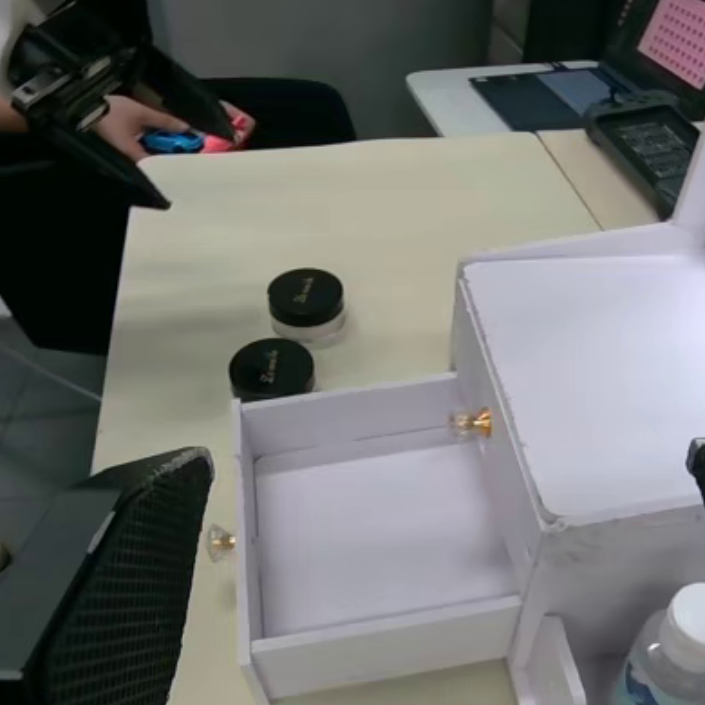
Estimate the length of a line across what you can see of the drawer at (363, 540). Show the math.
Real size ≈ 14.6 cm
Edge pixels: (334, 393), (390, 677)
Apparent size = √((390 − 334)² + (677 − 393)²) = 289 px
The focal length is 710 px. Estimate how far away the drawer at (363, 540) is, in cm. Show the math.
Depth = focal length × real size ÷ apparent size = 710 × 14.6 ÷ 289 = 35.9 cm
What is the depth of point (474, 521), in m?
0.368
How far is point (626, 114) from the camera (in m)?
0.668
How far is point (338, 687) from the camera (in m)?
0.325
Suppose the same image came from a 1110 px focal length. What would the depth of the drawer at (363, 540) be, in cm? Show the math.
Depth = focal length × real size ÷ apparent size = 1110 × 14.6 ÷ 289 = 56.1 cm
